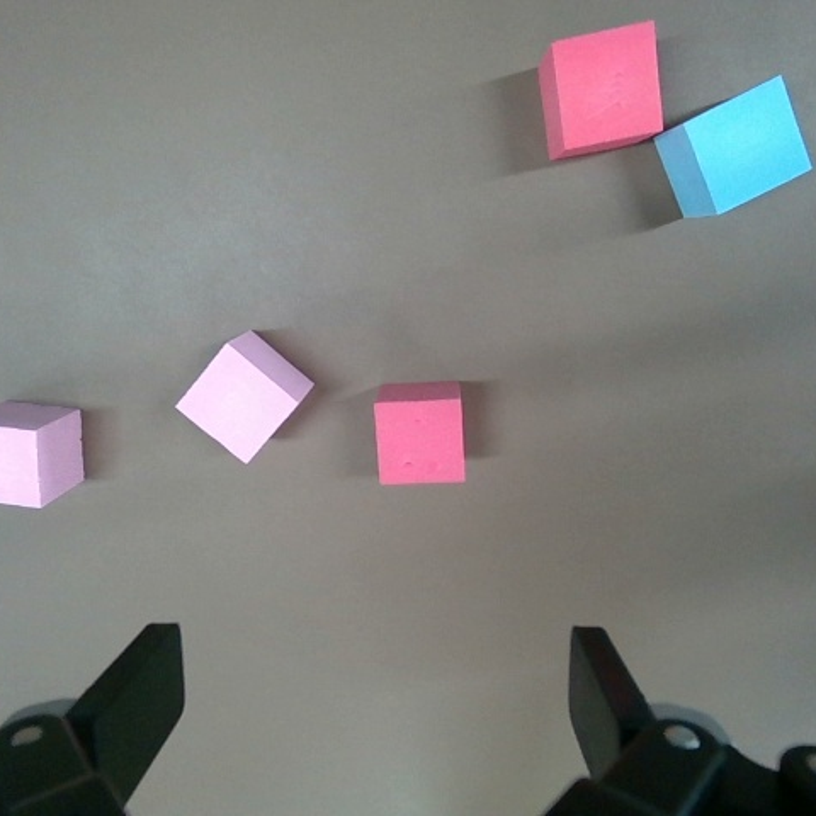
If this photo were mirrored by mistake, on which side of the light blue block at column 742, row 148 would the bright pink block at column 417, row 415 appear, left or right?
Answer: Right
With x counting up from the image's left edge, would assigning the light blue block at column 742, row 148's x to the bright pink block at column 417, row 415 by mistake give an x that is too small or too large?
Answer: Too large
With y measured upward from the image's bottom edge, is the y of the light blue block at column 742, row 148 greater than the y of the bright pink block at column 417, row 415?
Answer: Yes
